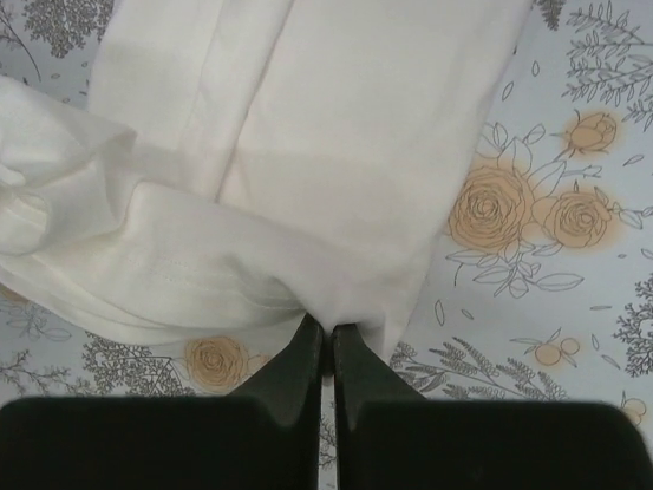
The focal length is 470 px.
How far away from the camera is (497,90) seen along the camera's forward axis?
0.715ft

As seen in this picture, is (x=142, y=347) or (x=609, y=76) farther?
(x=142, y=347)

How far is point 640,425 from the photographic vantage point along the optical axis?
216mm

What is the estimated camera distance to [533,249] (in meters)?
0.22

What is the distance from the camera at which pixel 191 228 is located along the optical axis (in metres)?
0.15

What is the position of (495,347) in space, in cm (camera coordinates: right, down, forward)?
(8.5, 5.2, 22.9)

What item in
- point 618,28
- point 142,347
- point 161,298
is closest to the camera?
point 161,298

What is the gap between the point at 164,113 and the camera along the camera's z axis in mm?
261

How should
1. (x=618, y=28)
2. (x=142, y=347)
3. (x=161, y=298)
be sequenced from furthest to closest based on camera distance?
(x=142, y=347)
(x=618, y=28)
(x=161, y=298)

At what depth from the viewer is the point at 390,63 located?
0.23 meters

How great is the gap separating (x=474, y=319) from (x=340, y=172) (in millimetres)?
100

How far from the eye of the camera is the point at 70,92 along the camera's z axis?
0.28m

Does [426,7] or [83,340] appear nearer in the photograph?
[426,7]

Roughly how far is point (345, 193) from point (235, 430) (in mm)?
207

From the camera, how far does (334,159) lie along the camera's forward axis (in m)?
0.24

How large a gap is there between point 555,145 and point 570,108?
18 millimetres

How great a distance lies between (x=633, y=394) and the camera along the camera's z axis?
0.21 metres

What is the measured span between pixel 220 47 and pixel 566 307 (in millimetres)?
220

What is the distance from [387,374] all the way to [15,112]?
0.15 meters

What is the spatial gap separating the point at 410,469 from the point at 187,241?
0.434 feet

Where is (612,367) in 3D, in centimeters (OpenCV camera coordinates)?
(13.7, 5.9, 21.7)

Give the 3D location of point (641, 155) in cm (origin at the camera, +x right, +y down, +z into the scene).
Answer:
(14.2, -4.0, 20.6)

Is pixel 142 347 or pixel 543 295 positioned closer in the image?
pixel 543 295
